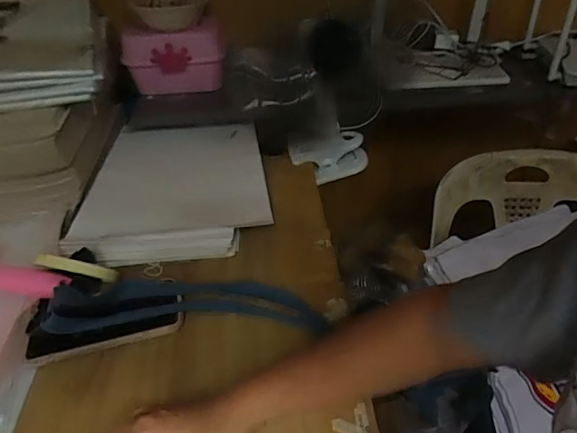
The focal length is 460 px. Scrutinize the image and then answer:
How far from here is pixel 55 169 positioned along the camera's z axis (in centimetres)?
62.2

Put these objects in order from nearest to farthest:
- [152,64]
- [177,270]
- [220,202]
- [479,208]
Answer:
[177,270], [220,202], [152,64], [479,208]

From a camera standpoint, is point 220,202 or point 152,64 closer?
point 220,202

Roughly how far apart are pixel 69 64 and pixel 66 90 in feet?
0.391

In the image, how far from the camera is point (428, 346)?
1.195ft

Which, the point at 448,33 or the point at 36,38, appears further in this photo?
the point at 448,33

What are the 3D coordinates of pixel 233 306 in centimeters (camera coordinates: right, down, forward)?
(-6.2, 10.3, 52.9)

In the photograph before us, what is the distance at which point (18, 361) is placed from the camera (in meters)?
0.483

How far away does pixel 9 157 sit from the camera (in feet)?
1.978

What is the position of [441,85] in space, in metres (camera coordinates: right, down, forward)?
(0.273, -0.233, 0.800)

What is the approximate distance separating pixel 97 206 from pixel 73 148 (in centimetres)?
8.2

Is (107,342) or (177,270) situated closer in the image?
(107,342)

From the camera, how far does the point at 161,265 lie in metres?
0.588

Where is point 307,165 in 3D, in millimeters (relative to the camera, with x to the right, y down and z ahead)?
(32, -86, 771)

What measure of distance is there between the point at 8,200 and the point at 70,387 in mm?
308

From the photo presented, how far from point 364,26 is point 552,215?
53.6cm

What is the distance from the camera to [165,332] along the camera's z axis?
50.1 centimetres

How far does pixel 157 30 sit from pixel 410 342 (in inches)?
27.87

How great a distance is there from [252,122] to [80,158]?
0.899ft

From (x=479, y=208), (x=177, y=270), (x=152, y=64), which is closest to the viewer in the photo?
(x=177, y=270)

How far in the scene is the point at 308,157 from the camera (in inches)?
30.36

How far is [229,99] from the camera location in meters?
0.842

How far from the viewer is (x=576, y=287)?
24.9cm
